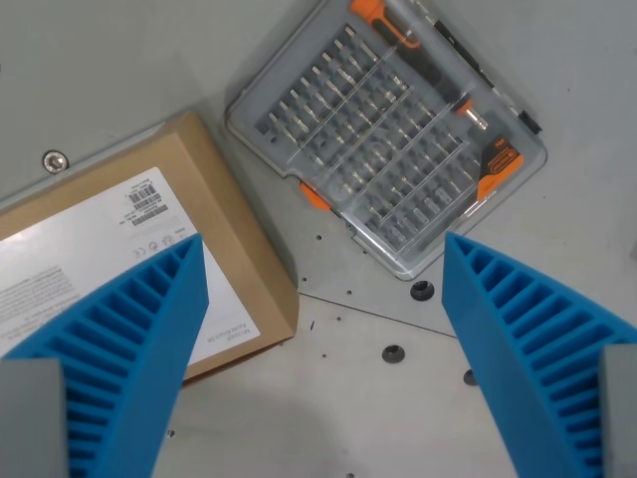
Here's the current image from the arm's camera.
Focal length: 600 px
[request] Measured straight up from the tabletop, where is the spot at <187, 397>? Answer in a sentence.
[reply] Its height is 0.0cm.
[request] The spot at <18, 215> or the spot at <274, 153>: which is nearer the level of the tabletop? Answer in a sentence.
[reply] It's the spot at <274, 153>.
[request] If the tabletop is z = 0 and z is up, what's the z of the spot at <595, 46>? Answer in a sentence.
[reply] It's 0.0cm up.
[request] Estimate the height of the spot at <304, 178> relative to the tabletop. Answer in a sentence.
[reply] It's 1.9cm up.
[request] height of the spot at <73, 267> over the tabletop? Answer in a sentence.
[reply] Its height is 6.2cm.
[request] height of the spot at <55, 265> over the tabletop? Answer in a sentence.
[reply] Its height is 6.2cm.
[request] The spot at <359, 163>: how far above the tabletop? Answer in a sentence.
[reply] Its height is 1.9cm.
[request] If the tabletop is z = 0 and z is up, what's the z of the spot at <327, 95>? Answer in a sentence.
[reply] Its height is 1.6cm.
